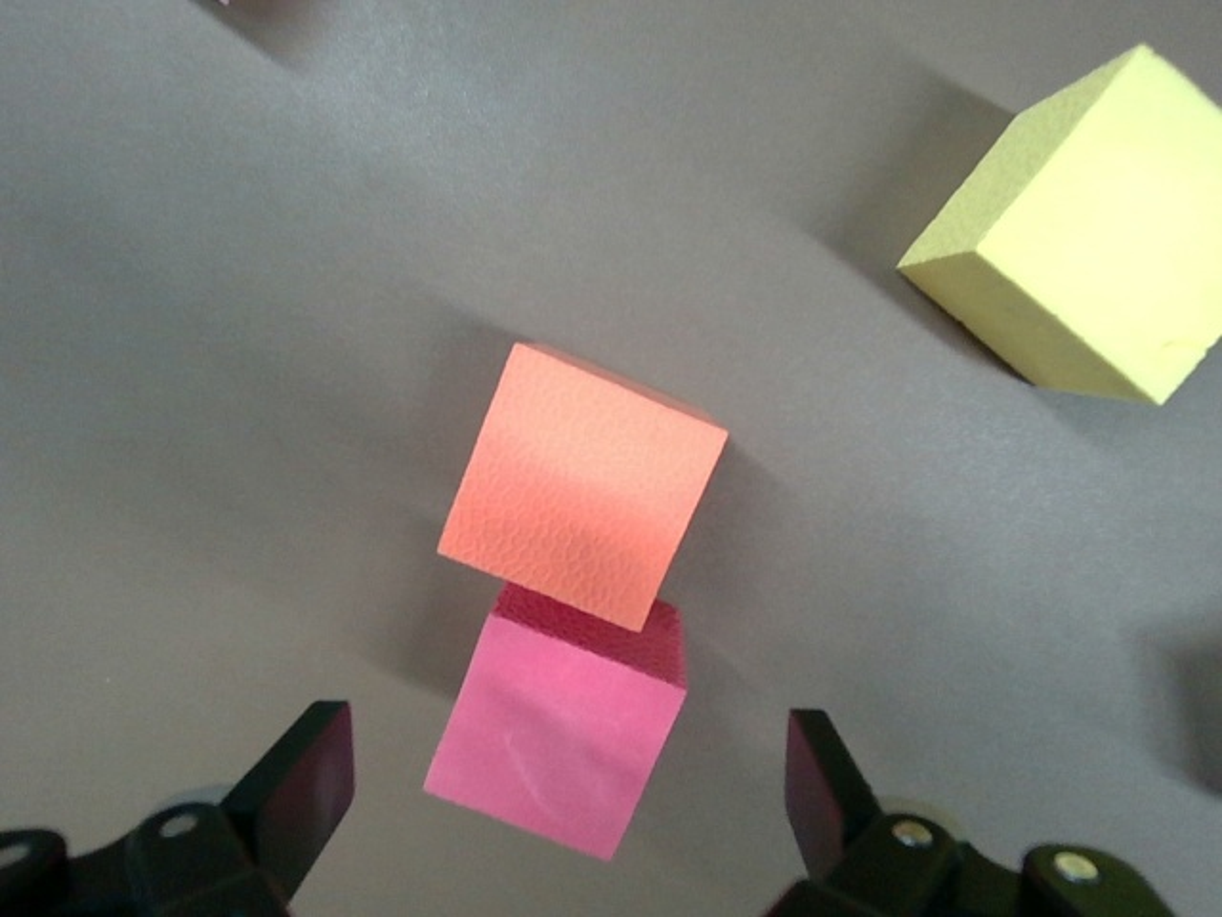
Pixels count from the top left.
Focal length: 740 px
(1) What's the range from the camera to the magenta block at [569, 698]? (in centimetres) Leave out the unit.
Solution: 20.7
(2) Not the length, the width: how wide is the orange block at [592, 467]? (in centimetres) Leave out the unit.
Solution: 5.9
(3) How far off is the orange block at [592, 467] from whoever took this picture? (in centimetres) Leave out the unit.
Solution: 19.3
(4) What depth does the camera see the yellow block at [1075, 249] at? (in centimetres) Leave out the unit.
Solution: 18.2
